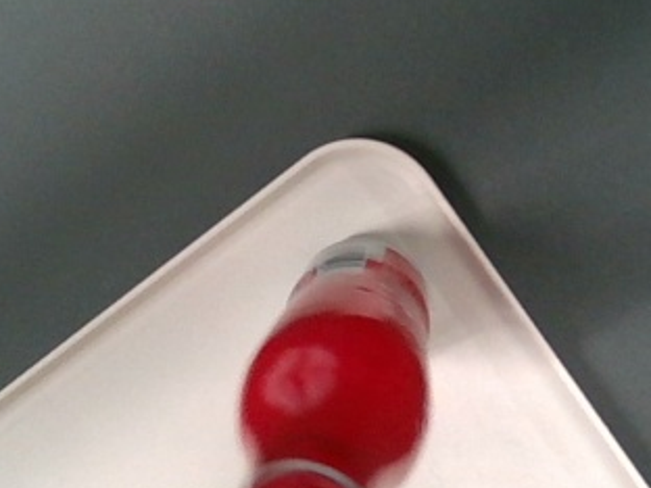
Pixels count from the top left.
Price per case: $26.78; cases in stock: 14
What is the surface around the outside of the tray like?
It is a plain, dark grey surface.
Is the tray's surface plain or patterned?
Plain, with no pattern
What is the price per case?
The price per case is $26.78.
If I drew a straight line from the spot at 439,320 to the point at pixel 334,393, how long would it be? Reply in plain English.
The segment joining the spot at 439,320 and the point at pixel 334,393 has a length of 14.9 cm.
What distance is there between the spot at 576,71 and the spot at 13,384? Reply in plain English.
A string stretched from the spot at 576,71 to the spot at 13,384 would measure 26.0 cm.
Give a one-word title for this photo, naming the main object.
Bottle
